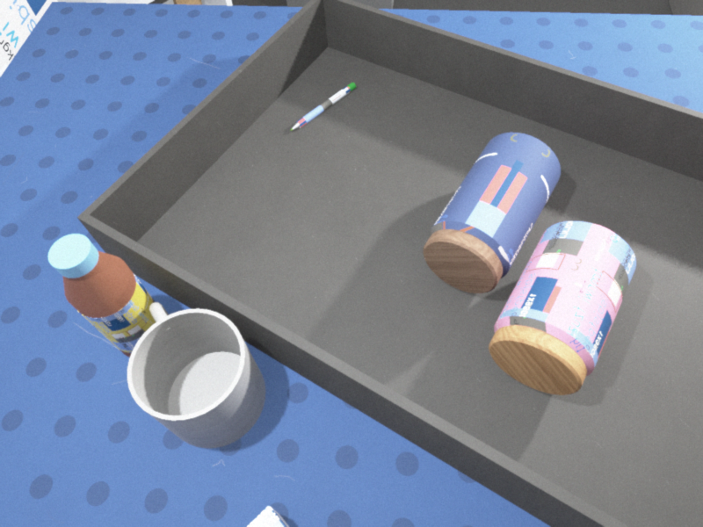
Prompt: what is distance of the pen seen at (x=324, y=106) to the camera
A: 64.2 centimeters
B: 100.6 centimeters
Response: A

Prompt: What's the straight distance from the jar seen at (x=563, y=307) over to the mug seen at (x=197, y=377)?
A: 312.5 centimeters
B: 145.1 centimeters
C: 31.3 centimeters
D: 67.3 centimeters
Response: C

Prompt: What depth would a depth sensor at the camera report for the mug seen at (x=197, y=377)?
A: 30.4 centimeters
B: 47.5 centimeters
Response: B

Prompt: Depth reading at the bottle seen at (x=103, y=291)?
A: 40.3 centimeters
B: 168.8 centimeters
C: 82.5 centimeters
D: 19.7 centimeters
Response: A

